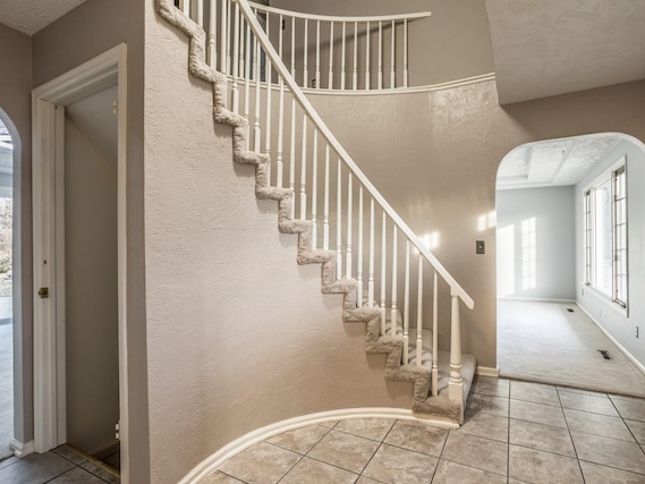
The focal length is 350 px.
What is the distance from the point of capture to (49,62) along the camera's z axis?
190cm

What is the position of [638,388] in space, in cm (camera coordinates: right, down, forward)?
(253, 117, 277)

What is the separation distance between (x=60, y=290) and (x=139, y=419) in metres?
1.04

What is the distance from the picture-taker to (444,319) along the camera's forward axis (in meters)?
3.22

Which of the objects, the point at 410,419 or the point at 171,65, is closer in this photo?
the point at 171,65

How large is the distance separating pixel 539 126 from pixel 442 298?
5.51 ft

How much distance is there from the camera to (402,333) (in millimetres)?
2438

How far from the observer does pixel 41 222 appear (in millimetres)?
1965

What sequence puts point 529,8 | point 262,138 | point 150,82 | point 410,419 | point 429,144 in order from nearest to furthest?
point 150,82, point 529,8, point 410,419, point 262,138, point 429,144

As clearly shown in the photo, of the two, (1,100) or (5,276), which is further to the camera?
(5,276)

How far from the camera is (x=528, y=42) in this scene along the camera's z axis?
215cm

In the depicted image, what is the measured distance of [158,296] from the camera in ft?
4.92

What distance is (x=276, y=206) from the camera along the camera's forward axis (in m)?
2.08

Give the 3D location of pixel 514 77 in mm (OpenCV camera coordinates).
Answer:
(1425, -1223, 2578)

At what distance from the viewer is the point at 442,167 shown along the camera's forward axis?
3201mm

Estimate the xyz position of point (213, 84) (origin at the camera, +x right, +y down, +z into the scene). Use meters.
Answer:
(-0.55, -0.79, 1.73)

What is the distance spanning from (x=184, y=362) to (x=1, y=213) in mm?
6210

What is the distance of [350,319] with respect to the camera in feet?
7.41

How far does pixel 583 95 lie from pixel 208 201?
3.02 metres

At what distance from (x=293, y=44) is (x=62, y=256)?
262cm

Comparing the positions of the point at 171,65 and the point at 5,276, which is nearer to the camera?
the point at 171,65

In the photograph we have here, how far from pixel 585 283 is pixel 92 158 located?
7351mm

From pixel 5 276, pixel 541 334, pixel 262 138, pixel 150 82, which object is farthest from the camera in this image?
pixel 5 276
